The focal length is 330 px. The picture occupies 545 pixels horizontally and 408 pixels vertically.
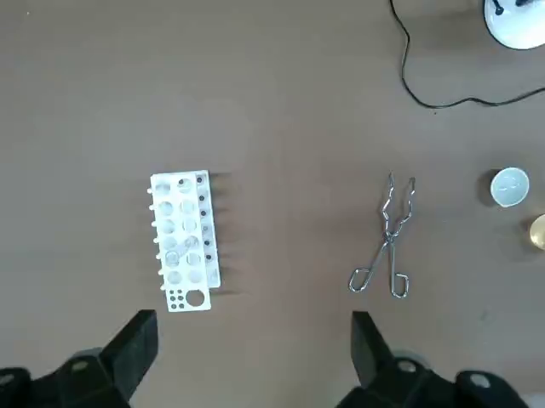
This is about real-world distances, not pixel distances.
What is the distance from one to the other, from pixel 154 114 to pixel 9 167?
0.288 metres

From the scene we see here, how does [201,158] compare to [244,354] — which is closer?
[201,158]

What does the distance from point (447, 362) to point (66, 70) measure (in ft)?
2.934

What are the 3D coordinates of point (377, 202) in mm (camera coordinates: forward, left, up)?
(597, -187, 11)

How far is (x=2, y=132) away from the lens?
58.6 centimetres

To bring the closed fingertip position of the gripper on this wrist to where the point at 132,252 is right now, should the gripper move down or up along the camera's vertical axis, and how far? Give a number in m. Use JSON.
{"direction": "down", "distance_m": 0.031}

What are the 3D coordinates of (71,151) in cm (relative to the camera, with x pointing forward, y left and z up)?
(59.0, 36.4, 10.3)

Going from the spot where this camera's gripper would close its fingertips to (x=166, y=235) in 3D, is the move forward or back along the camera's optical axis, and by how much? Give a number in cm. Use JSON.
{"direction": "forward", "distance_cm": 36.0}

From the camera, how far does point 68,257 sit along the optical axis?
0.626 meters

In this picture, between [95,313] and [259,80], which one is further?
[95,313]

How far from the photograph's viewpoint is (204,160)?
589 mm

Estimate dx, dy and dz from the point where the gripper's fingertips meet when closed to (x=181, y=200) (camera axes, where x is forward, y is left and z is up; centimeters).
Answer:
(35.0, 13.3, 6.4)

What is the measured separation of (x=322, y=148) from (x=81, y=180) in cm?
44.1

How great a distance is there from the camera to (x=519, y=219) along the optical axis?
598 millimetres

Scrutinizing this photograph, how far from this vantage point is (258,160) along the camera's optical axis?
1.927 ft

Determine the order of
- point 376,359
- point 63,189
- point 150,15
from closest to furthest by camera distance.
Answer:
point 376,359 → point 150,15 → point 63,189

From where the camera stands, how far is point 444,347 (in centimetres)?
64.5

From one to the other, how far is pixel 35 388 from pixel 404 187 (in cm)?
58.9

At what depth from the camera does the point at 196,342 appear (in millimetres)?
653

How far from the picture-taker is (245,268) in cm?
62.3

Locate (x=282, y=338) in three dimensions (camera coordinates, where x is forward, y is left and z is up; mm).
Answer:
(647, -16, -256)

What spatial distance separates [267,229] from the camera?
60.9 centimetres

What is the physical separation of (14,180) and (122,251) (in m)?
0.233

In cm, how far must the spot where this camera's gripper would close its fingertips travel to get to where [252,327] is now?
52.2

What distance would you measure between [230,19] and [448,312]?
664 mm

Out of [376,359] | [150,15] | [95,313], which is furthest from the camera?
[95,313]

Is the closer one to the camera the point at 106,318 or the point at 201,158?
the point at 201,158
